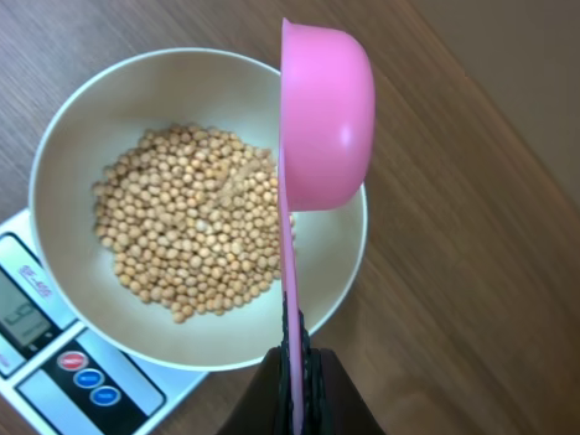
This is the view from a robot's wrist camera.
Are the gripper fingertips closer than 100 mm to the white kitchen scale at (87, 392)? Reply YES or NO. NO
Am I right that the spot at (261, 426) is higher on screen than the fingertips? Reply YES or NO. NO
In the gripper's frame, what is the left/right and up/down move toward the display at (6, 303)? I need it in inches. left: 6.8; down: 2.7
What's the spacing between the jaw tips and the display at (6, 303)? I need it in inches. 8.7
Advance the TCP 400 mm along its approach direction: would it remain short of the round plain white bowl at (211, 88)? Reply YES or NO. NO
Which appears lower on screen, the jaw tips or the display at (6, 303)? the jaw tips
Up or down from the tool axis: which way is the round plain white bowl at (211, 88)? up
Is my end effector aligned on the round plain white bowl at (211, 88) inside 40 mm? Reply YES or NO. NO
